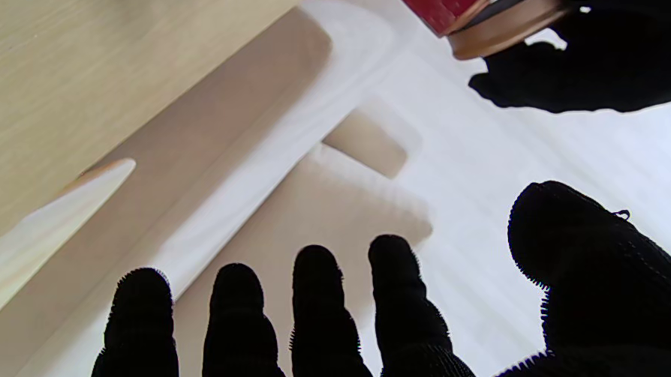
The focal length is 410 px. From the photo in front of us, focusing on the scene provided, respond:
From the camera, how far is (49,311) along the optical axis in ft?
1.52

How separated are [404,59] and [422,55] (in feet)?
0.14

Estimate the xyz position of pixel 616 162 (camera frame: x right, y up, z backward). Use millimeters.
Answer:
(547, 51, -765)

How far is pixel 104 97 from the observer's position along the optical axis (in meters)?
0.36

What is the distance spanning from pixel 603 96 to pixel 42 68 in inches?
14.03

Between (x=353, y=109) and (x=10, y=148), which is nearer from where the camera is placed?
(x=10, y=148)

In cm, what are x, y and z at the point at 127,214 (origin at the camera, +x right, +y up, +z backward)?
(-24.6, -3.0, -50.4)

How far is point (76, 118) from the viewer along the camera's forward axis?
35.4 centimetres

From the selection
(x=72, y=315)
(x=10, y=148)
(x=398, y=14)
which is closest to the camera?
(x=10, y=148)

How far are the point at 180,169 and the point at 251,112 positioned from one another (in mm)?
122

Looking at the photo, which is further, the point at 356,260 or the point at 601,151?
the point at 601,151

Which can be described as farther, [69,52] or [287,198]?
[287,198]

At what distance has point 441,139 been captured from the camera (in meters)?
0.67

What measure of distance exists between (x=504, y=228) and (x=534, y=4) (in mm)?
475

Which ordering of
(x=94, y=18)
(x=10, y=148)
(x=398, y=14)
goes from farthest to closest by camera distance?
(x=398, y=14), (x=10, y=148), (x=94, y=18)

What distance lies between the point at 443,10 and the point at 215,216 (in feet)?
1.31

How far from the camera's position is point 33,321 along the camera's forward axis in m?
0.46

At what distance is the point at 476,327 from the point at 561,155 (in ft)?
1.21

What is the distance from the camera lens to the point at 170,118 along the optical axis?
54.8cm

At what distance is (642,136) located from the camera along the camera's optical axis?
80.9 centimetres

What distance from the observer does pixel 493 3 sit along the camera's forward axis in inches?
9.39

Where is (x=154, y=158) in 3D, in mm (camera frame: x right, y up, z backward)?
(-227, 39, -529)

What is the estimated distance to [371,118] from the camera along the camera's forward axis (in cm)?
65.0
